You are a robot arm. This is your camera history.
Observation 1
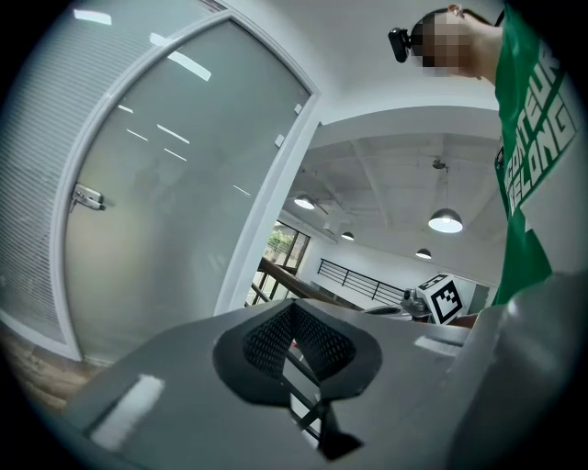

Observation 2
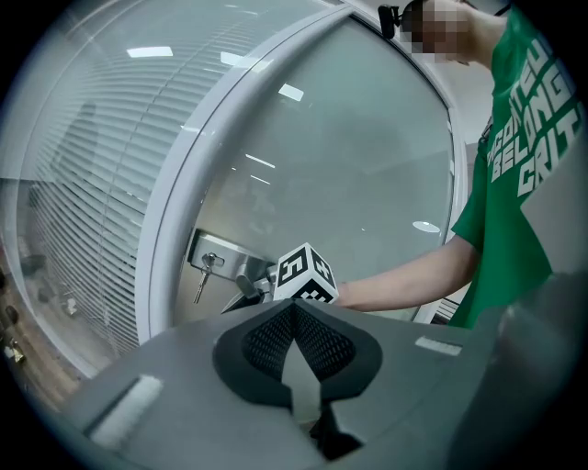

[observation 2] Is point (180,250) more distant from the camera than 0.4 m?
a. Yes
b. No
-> b
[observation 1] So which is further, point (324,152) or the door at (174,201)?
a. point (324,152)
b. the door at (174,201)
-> a
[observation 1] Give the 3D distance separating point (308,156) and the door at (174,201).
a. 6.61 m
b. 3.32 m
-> b
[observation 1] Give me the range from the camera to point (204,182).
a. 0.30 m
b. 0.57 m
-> b
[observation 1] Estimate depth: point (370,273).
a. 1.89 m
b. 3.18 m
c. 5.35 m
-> c
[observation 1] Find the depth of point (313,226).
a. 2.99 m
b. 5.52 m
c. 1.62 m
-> b
